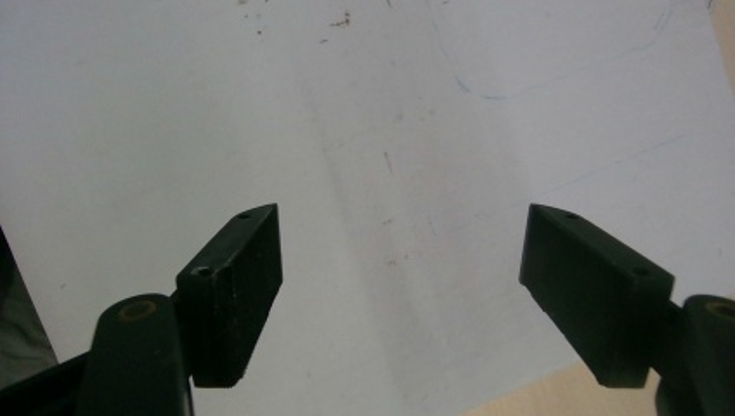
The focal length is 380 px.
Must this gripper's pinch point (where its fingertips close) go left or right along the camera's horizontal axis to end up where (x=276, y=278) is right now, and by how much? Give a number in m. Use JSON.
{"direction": "left", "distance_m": 0.034}

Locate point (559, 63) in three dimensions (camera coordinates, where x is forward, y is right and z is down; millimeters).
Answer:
(263, 135, -101)

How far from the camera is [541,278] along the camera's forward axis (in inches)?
3.75

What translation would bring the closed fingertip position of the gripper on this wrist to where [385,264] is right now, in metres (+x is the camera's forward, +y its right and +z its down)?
(0.138, 0.004, 0.031)

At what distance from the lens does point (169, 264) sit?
0.773ft

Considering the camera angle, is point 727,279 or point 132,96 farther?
point 727,279

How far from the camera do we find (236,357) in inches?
2.88

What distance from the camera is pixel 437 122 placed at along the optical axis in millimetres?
254

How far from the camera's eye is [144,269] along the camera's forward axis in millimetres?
234

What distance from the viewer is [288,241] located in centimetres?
24.4

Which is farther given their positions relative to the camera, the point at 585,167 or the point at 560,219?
the point at 585,167

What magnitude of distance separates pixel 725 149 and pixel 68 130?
0.450 meters

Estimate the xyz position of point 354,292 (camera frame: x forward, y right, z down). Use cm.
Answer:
(24.8, -0.8, 5.6)

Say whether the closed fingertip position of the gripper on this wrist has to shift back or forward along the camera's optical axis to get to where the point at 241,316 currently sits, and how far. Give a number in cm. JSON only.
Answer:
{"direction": "back", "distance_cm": 3.6}

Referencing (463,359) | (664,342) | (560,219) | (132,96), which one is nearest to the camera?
(664,342)

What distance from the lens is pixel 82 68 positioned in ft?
0.755

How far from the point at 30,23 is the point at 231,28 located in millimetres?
118

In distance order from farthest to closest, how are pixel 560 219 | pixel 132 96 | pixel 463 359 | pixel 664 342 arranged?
pixel 463 359 → pixel 132 96 → pixel 560 219 → pixel 664 342

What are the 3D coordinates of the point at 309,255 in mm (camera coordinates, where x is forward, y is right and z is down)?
(245, -37, 31)

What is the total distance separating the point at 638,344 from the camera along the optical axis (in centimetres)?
7.0

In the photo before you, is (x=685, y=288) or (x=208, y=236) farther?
(x=685, y=288)

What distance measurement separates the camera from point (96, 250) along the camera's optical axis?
0.759 ft

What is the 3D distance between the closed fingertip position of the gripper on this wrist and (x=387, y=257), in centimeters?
14.1

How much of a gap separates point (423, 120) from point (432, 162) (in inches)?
1.12

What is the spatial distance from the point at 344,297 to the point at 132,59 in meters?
0.200

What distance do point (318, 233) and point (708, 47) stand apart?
12.33 inches

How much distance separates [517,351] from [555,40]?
0.218 metres
